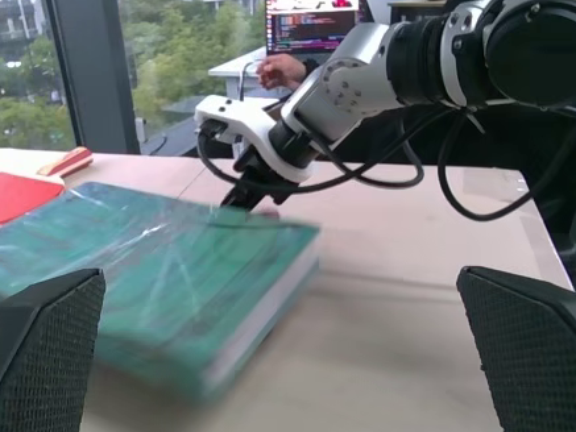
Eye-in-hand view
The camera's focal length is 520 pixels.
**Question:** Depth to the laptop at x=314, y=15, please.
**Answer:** 120 cm

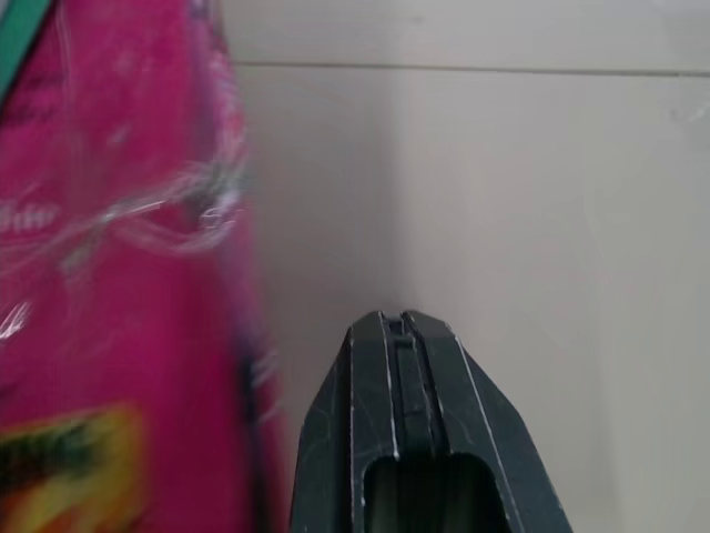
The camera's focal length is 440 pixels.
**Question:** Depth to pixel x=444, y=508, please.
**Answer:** 6 cm

